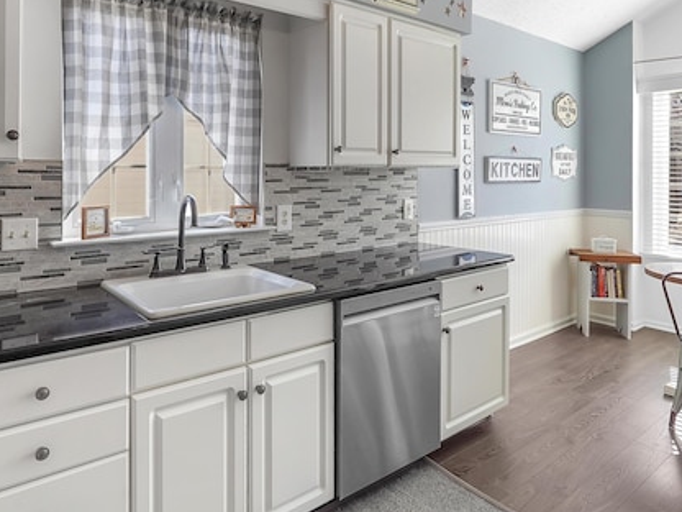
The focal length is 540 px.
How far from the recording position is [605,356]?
426cm

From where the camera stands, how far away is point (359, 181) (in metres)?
2.97

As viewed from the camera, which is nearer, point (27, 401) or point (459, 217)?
point (27, 401)

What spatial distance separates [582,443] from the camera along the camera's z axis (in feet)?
9.29

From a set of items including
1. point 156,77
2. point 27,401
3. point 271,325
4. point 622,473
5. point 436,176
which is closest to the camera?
point 27,401

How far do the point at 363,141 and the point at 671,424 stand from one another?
2239mm

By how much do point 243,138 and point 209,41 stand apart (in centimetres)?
43

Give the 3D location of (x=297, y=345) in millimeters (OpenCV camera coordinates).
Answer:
(-158, 319, 1928)

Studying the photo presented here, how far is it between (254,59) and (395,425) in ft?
5.72

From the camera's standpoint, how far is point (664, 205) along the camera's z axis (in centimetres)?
505

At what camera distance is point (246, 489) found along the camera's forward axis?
1.81m

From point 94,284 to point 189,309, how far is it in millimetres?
607

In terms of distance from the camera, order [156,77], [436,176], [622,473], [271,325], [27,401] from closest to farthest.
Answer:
1. [27,401]
2. [271,325]
3. [156,77]
4. [622,473]
5. [436,176]

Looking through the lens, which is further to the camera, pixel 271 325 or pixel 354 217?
pixel 354 217

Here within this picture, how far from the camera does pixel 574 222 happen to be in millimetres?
5137

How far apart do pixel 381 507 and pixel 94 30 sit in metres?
2.17

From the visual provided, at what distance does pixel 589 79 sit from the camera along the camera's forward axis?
513 cm

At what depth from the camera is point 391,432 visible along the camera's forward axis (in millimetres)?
2287

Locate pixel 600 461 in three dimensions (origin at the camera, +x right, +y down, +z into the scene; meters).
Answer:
(1.22, 0.98, 2.66)

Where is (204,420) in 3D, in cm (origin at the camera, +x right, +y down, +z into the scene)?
(-43, 52, 168)

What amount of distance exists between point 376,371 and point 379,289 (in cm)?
33

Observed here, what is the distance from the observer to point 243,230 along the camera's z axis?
245cm

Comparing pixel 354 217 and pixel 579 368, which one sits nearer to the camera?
pixel 354 217
